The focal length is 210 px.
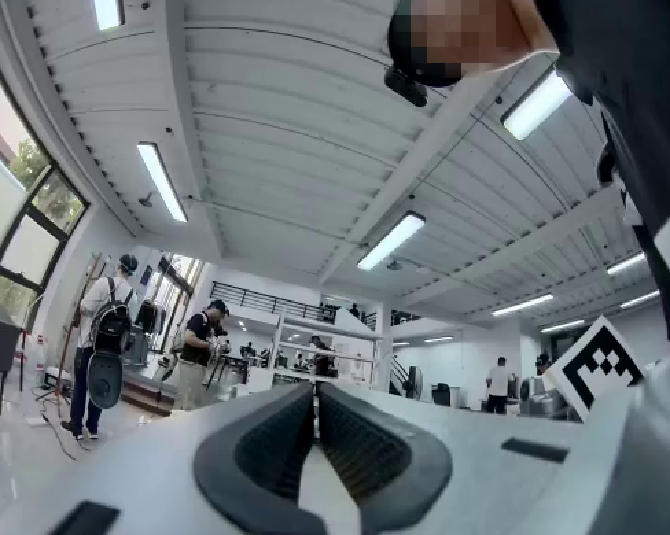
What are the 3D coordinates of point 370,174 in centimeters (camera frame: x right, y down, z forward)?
(33.7, -87.7, 189.6)

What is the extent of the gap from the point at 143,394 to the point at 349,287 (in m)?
3.980

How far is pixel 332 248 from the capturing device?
314.3 centimetres

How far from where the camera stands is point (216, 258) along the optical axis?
134.44 inches

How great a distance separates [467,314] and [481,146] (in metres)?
4.186

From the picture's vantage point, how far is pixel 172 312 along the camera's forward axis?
4.748 meters

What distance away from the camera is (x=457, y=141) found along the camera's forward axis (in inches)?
57.60

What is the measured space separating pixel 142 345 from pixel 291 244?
3786 millimetres

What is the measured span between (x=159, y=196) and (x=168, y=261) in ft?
9.153

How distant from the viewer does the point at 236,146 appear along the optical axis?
5.495ft

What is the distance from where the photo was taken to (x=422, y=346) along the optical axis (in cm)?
529.6

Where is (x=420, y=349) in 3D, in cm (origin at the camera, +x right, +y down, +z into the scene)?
(238.2, 219.7, 526.9)

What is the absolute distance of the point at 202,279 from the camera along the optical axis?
4.984 meters

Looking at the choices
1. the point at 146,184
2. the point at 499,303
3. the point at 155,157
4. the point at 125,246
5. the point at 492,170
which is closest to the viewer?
the point at 155,157

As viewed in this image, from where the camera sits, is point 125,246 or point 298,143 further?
point 125,246

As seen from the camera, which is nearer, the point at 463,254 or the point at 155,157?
the point at 155,157

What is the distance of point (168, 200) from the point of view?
1839 millimetres

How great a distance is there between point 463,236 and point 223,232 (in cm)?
345.0

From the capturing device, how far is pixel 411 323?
499.9 centimetres

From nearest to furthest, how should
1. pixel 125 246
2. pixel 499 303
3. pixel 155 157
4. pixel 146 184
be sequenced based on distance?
pixel 155 157 → pixel 146 184 → pixel 125 246 → pixel 499 303

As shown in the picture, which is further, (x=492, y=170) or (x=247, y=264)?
(x=247, y=264)

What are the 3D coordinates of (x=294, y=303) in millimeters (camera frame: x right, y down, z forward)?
(-1042, 938, 5217)

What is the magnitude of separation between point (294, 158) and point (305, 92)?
2.031ft
